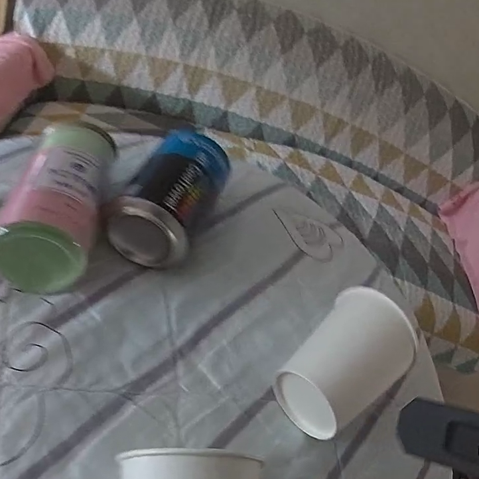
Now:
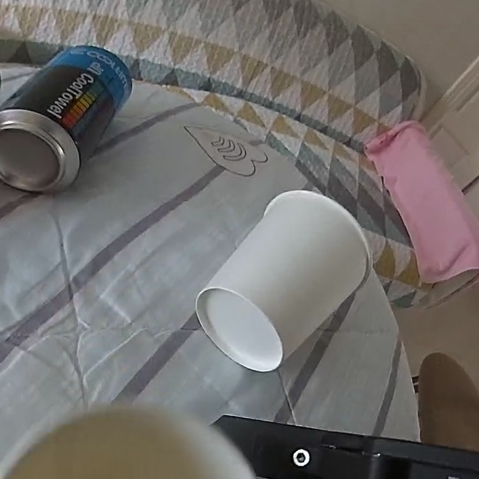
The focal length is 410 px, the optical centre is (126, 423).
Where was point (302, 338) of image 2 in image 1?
[355, 414]
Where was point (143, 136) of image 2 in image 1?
[238, 218]
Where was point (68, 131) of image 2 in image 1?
[180, 221]
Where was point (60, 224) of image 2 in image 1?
[168, 298]
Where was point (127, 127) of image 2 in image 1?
[225, 207]
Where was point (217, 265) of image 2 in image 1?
[293, 346]
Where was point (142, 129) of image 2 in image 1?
[237, 210]
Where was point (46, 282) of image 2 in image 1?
[155, 349]
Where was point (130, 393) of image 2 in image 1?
[216, 446]
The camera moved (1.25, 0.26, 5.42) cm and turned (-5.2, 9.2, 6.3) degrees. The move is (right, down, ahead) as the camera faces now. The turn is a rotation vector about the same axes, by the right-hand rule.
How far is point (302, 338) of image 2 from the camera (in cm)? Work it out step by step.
In image 1: (355, 414)
Lens distortion: too large to triangulate
Estimated depth ≈ 19.1 cm
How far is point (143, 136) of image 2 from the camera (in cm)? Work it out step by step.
In image 1: (238, 218)
Lens distortion: too large to triangulate
Estimated depth ≈ 25.4 cm
